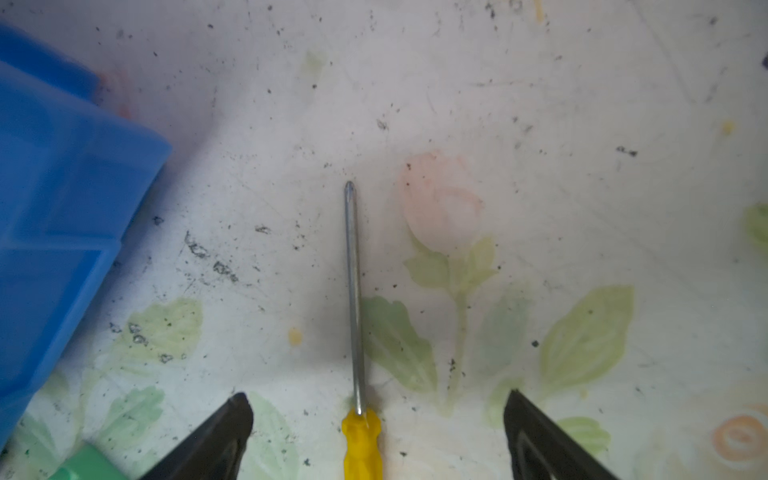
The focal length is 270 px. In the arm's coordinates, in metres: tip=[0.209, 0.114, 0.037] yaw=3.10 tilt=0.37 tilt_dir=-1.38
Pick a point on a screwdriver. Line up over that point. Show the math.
Screwdriver: pixel (361, 425)
Where the gripper would land: (380, 358)
Offset right in the picture: about -0.008 m
Offset up in the picture: about -0.026 m
Picture right, in the arm's axes = (cos(yaw), sin(yaw)) = (cos(3.10), sin(3.10)) = (-0.999, 0.042)
Picture up, in the arm's axes = (-sin(yaw), cos(yaw)) = (-0.042, -0.999)
Move = offset right * picture right + offset up * picture up = -0.008 * (-0.999, 0.042) + (-0.026) * (-0.042, -0.999) = (0.009, 0.026) m
Goal = tip + move = (0.209, 0.114) + (0.009, 0.026) = (0.218, 0.140) m
Distance to move = sqrt(0.009^2 + 0.026^2) = 0.028 m
Lined up before moving (within 0.02 m)? 0.028 >= 0.02, so no
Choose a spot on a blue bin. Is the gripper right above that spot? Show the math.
Blue bin: pixel (81, 162)
Where the gripper would land: (380, 358)
Offset right in the picture: about -0.084 m
Offset up in the picture: about 0.078 m
Picture right, in the arm's axes = (cos(yaw), sin(yaw)) = (cos(3.10), sin(3.10)) = (-0.999, 0.042)
Picture up, in the arm's axes = (-sin(yaw), cos(yaw)) = (-0.042, -0.999)
Move = offset right * picture right + offset up * picture up = -0.084 * (-0.999, 0.042) + 0.078 * (-0.042, -0.999) = (0.081, -0.081) m
Goal = tip + move = (0.209, 0.114) + (0.081, -0.081) = (0.290, 0.033) m
Distance to move = sqrt(0.081^2 + (-0.081)^2) = 0.115 m
Lined up (within 0.02 m)? 0.115 >= 0.02, so no
